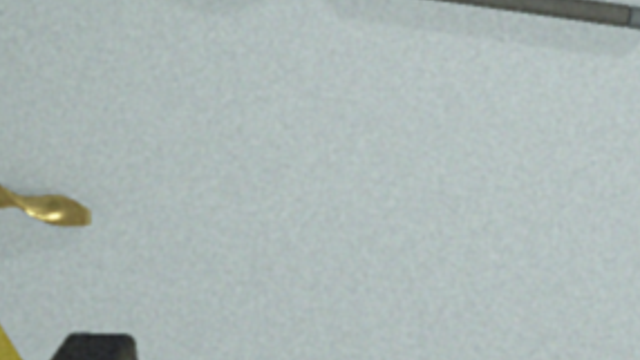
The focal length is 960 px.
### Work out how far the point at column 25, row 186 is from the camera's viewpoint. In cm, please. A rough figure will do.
35

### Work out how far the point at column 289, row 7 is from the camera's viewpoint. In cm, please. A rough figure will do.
31

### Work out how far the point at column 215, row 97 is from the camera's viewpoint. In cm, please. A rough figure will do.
33

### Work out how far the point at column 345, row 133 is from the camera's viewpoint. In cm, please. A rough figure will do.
33

